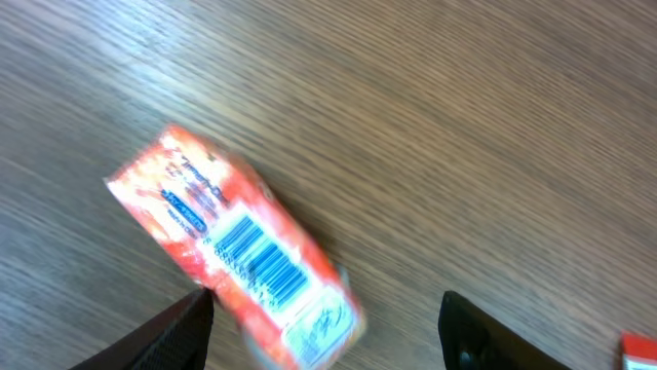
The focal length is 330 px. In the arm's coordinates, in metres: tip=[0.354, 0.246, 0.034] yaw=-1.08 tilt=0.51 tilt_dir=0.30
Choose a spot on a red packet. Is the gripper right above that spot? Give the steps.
Red packet: at (195, 194)
Spot straight below the gripper: (324, 306)
Offset right in the picture ~ -0.035 m
Offset up in the picture ~ 0.031 m
Picture right, in the arm's axes = (cos(yaw), sin(yaw)) = (cos(-1.08), sin(-1.08)) = (0.471, -0.882)
Picture up, in the arm's axes = (-sin(yaw), cos(yaw)) = (0.882, 0.471)
Move = offset right * picture right + offset up * picture up = -0.035 * (0.471, -0.882) + 0.031 * (0.882, 0.471) = (0.011, 0.045) m
Target = tip + move = (0.354, 0.246) + (0.011, 0.045) = (0.365, 0.291) m
Length of the move = sqrt(0.011**2 + 0.045**2) = 0.046 m
Lined up (within 0.02 m)? 0.046 >= 0.02, so no
